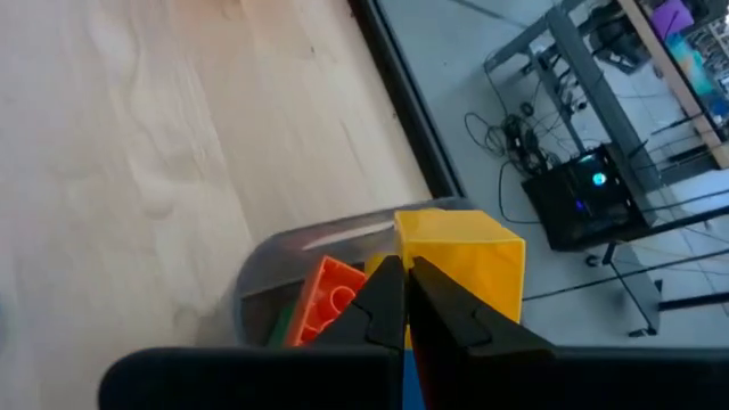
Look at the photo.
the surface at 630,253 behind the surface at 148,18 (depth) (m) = 2.31
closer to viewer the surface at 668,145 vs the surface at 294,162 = surface at 294,162
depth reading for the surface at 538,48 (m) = 2.62
